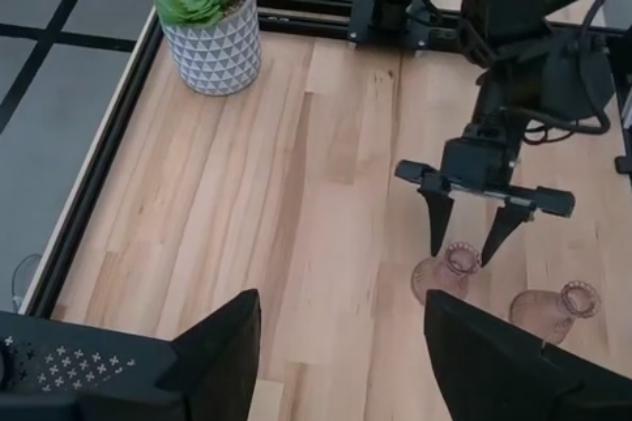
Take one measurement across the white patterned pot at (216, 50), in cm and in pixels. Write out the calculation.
Physical size: about 12.0 cm
Edge pixels: (178, 65), (259, 40)
Size in the image = sqrt((259 - 178)^2 + (65 - 40)^2) = 85 px
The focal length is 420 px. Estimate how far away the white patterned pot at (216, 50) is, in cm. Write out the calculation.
Distance = focal length * physical size / size in the image = 420 * 12.0 / 85 = 59.3 cm
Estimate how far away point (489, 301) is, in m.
0.52
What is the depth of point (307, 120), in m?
0.62
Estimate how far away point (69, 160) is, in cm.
159.7
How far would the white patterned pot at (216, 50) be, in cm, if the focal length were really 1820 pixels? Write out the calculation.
Distance = focal length * physical size / size in the image = 1820 * 12.0 / 85 = 256.9 cm
